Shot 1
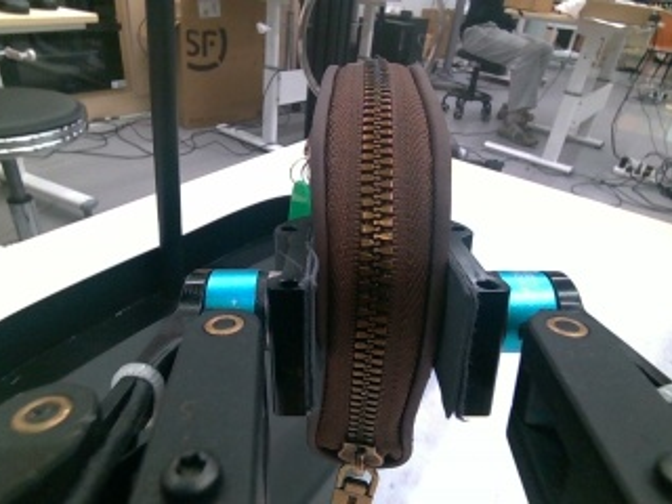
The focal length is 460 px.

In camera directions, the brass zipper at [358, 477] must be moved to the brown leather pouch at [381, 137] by 0.1 inches to the right, 2.9 inches up and 0.6 inches back.
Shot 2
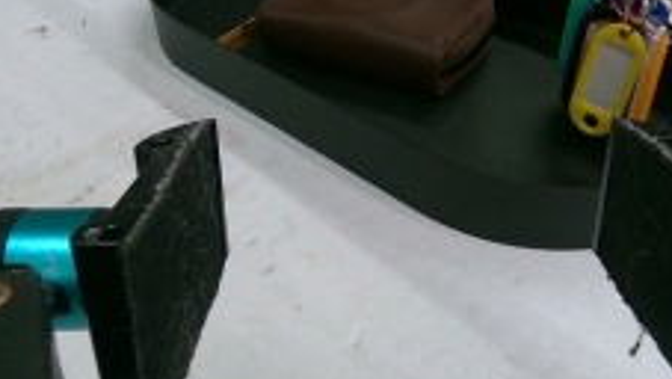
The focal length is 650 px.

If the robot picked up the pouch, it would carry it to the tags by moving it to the right in the frame.
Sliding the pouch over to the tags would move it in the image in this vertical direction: down.
